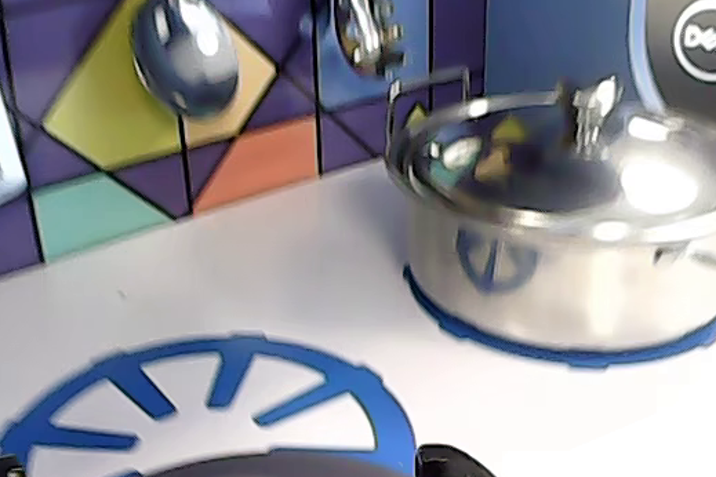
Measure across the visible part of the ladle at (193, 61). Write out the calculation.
Physical size ≈ 4.0 cm
Endpoints: (139, 7), (232, 100)
Size in the image = √((232 − 139)² + (100 − 7)²) = 132 px
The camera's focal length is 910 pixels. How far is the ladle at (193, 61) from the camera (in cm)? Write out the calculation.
Depth = focal length × physical size / size in the image = 910 × 4.0 / 132 = 27.6 cm
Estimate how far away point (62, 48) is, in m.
0.28
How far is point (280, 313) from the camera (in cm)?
26.4
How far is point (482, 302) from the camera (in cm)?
24.2
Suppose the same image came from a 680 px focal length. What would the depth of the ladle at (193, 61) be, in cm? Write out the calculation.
Depth = focal length × physical size / size in the image = 680 × 4.0 / 132 = 20.6 cm
